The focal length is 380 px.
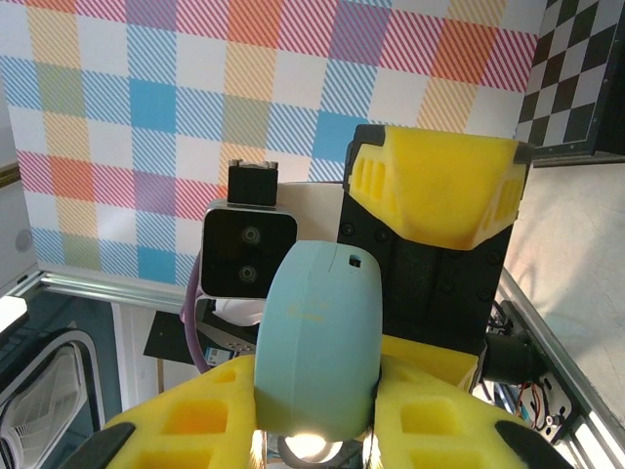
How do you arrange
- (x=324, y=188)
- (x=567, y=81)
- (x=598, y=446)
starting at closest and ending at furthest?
1. (x=324, y=188)
2. (x=598, y=446)
3. (x=567, y=81)

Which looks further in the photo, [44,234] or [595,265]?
[44,234]

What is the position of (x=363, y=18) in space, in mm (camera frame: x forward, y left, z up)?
(619, -91, 354)

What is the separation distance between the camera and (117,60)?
681 mm

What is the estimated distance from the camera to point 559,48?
1.596 feet

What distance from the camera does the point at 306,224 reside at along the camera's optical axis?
181 mm

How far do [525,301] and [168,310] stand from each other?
72.1 centimetres

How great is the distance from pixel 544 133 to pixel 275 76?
0.429m

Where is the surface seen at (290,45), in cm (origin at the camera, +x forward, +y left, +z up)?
(64.6, 2.9, 32.2)

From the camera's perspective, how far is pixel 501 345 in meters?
0.488

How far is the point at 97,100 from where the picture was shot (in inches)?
28.21

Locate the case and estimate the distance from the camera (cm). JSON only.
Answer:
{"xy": [317, 332], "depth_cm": 7.6}

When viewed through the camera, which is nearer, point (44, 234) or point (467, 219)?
point (467, 219)

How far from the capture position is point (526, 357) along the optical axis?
1.578 ft

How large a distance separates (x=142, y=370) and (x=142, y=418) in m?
3.698

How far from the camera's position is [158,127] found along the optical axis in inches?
28.63

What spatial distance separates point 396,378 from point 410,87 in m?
0.665

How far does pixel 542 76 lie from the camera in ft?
1.688
